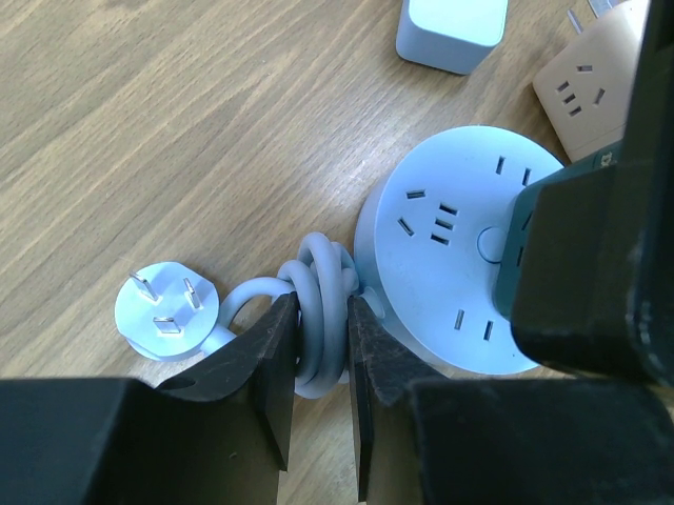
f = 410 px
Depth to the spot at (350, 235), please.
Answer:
about 187 mm
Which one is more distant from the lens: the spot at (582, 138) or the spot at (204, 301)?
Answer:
the spot at (582, 138)
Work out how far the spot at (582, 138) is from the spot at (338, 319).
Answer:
about 146 mm
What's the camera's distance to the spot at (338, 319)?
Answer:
about 129 mm
